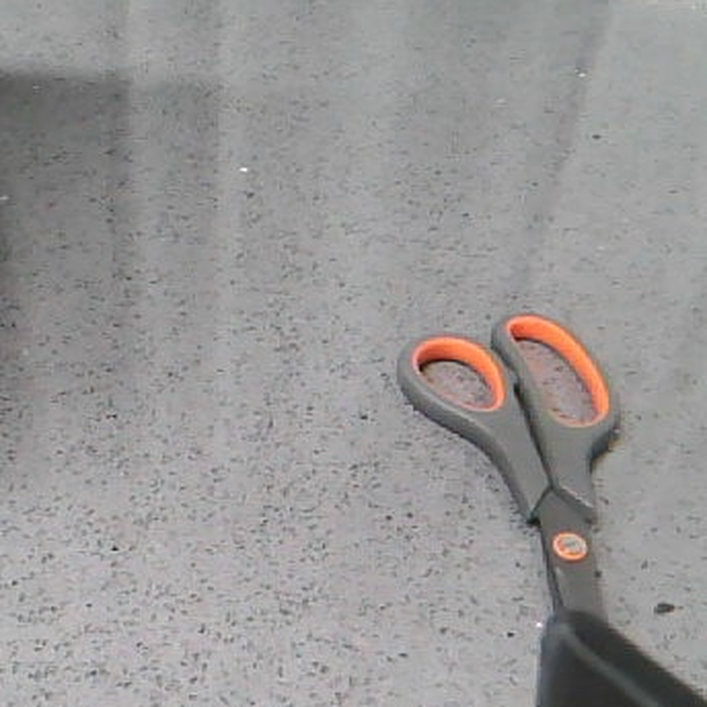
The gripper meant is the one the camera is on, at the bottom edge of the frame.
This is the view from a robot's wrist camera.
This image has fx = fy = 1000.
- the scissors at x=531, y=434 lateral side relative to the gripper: Right.
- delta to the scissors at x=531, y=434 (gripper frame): Right: 4.3 inches / down: 2.7 inches / forward: 9.5 inches.
